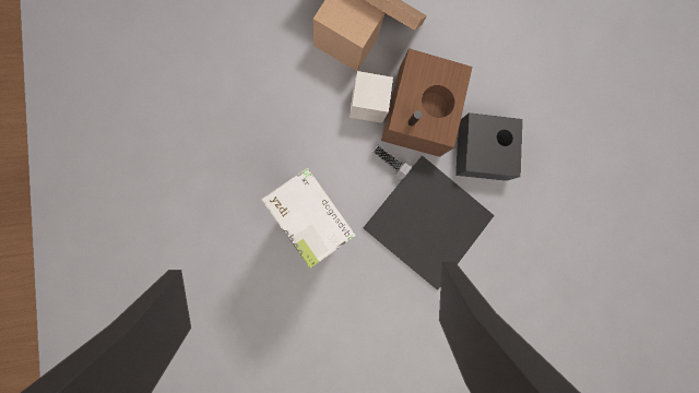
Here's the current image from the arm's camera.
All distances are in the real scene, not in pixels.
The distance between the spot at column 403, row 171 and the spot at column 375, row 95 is 0.09 meters.
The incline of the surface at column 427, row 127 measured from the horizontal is 0°.
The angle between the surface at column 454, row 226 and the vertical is 90°.
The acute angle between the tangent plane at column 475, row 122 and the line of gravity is 90°.
